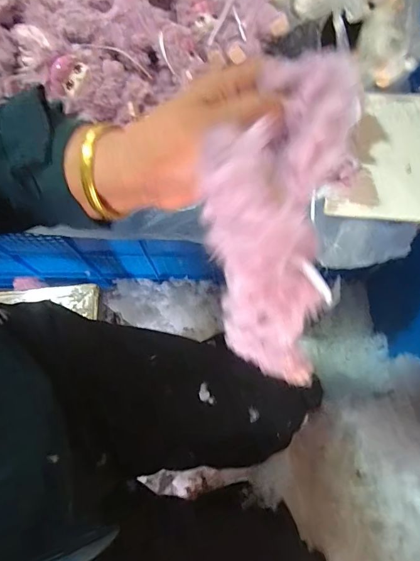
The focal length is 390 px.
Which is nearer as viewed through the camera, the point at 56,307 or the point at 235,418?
the point at 235,418

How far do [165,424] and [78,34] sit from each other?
519 mm

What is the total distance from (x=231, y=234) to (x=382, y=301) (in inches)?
27.93

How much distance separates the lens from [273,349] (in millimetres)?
265

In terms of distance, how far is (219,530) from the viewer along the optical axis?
45.2 centimetres

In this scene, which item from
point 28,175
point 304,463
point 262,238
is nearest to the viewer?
point 262,238

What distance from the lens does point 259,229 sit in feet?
0.708

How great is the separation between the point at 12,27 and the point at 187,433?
1.920ft

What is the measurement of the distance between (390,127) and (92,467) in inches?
22.27

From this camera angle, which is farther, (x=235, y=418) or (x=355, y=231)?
(x=355, y=231)

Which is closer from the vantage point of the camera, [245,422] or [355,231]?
[245,422]

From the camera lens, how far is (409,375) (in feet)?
2.128

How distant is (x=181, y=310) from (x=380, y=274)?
458 mm

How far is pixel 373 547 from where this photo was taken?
55.5cm

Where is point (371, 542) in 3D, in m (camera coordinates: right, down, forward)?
(0.228, 0.367, 0.558)

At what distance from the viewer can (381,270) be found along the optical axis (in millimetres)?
851

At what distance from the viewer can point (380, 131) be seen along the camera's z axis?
1.746 feet

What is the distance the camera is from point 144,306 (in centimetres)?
93.6

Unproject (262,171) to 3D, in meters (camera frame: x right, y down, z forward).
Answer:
(0.029, -0.061, 0.215)

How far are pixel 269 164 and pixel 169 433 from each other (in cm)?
33.0

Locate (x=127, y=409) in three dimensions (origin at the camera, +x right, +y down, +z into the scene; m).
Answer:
(-0.088, 0.138, 0.425)

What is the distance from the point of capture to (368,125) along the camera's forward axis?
0.525m

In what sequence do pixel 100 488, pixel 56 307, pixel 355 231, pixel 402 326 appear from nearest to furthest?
pixel 100 488
pixel 56 307
pixel 355 231
pixel 402 326
